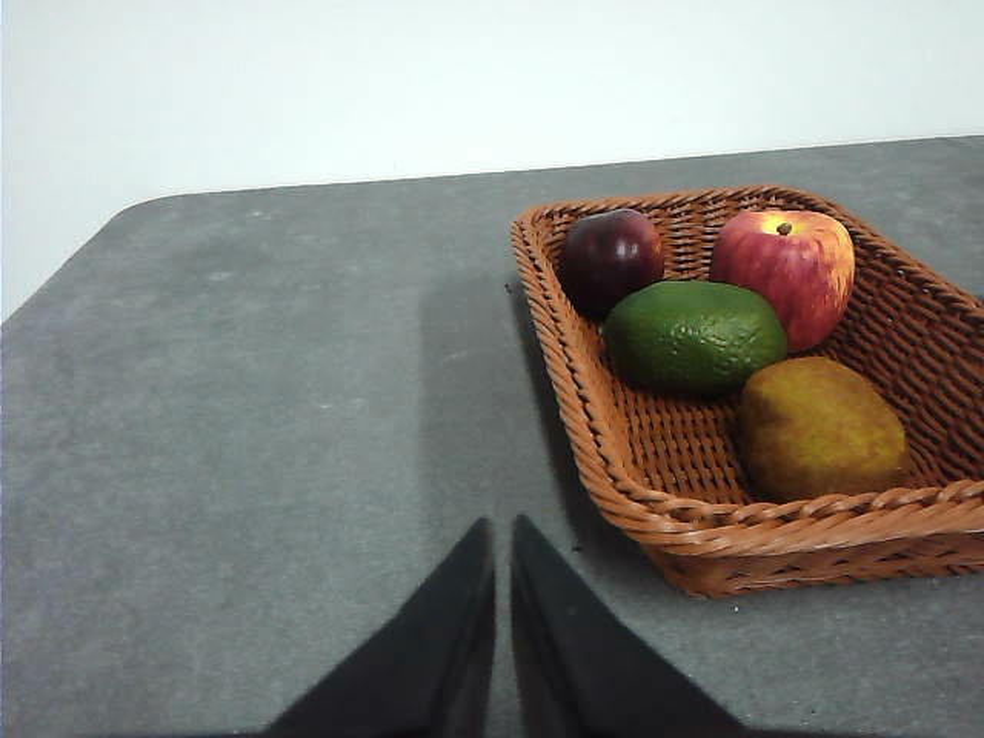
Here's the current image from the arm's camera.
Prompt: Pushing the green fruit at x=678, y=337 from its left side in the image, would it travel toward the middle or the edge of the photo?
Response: the edge

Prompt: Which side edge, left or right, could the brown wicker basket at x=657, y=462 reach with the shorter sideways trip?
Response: right

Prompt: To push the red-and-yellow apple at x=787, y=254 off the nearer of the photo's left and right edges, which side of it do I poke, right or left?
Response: left

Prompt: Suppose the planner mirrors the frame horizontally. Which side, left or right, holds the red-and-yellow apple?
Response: left

